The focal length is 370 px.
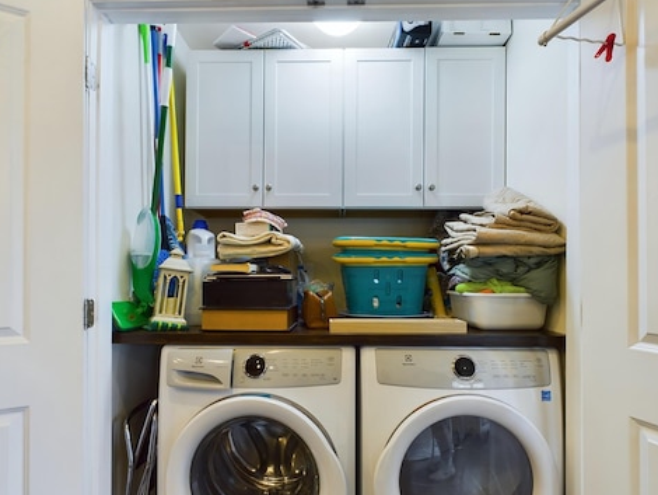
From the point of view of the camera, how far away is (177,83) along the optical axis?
198cm

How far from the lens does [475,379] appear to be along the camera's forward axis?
1.14 m

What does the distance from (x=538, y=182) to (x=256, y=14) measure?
1.13 meters

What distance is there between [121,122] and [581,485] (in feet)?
6.08

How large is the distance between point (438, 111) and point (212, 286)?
1.35 m

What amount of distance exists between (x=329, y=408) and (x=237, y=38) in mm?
1740

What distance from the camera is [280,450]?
49.6 inches

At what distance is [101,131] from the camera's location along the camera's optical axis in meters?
1.13

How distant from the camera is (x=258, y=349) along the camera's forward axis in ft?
3.88

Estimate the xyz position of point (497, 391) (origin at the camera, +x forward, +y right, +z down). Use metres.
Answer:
(1.13, 0.52, 0.45)

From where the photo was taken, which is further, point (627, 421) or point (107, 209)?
point (107, 209)

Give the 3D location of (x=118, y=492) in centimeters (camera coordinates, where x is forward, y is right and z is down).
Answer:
(124, -75, 87)

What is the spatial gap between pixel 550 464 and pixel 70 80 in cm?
173

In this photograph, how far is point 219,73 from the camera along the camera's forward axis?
1900 millimetres

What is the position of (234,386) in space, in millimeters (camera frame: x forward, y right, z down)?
(1136, -300, 443)

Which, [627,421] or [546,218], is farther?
[546,218]

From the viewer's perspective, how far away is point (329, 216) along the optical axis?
2096 mm

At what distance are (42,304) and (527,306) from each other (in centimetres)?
146

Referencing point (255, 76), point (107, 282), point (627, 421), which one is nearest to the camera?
point (627, 421)

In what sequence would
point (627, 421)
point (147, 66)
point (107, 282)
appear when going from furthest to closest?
1. point (147, 66)
2. point (107, 282)
3. point (627, 421)

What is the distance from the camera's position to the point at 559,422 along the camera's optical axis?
1.13 metres

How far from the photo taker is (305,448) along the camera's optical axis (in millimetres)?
1171

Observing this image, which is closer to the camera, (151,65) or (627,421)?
(627,421)
